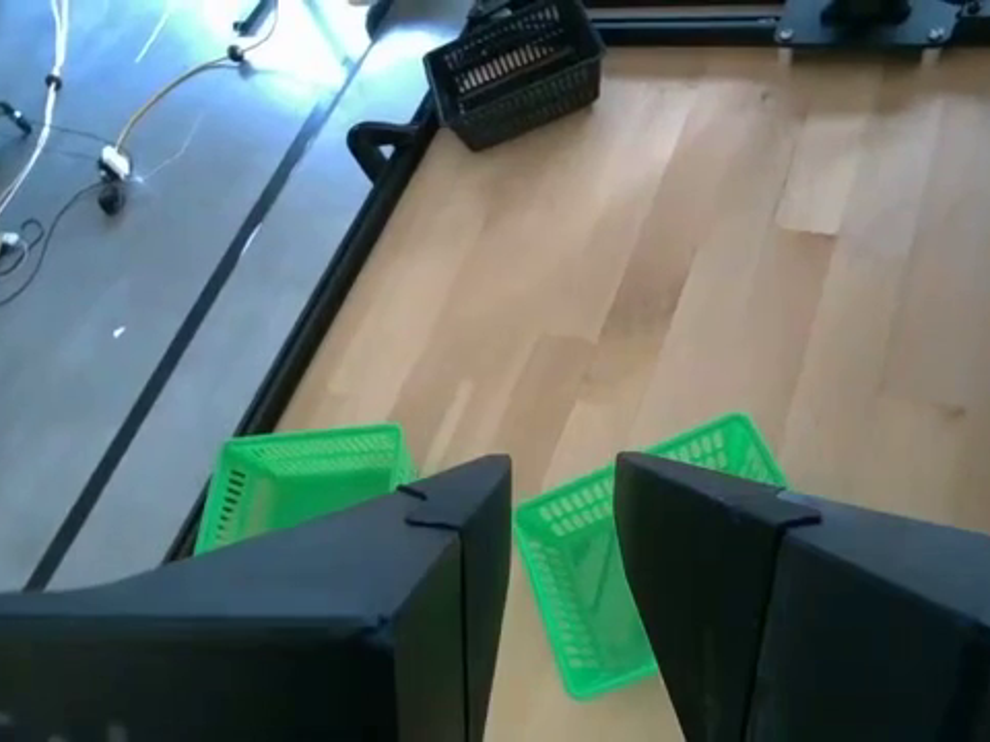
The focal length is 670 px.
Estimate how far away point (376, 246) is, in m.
0.633
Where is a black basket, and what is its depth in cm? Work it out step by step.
Location: (508, 50)
Opposite edges: (438, 104), (596, 37)
Apparent span = sqrt((596 - 438)^2 + (104 - 37)^2) = 172 px
True span ≈ 16.3 cm
Depth = focal length * true span / apparent span = 670 * 16.3 / 172 = 63.5 cm
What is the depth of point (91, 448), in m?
2.143
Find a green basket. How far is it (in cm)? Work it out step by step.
Location: (298, 475)
Opposite edges: (207, 499), (403, 441)
Apparent span = sqrt((403 - 207)^2 + (499 - 441)^2) = 204 px
True span ≈ 15.8 cm
Depth = focal length * true span / apparent span = 670 * 15.8 / 204 = 51.9 cm
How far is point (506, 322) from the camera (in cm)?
54.3
